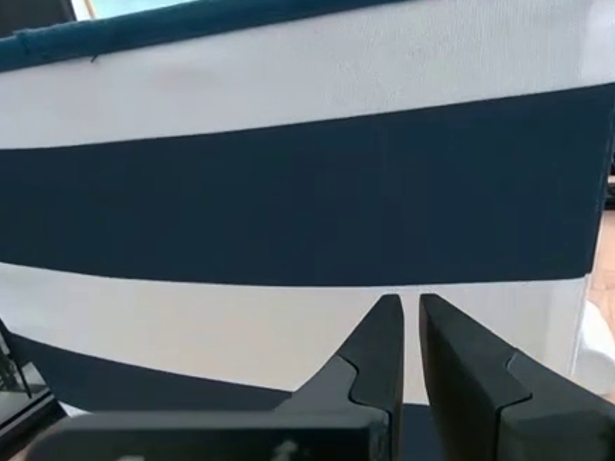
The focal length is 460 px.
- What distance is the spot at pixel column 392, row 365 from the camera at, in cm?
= 7.0
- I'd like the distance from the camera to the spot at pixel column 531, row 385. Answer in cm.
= 6.0
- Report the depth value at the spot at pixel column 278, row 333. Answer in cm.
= 20.1
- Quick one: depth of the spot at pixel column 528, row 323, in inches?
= 6.2
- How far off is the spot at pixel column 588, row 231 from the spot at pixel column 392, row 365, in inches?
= 4.0
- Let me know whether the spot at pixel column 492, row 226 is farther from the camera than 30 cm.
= no
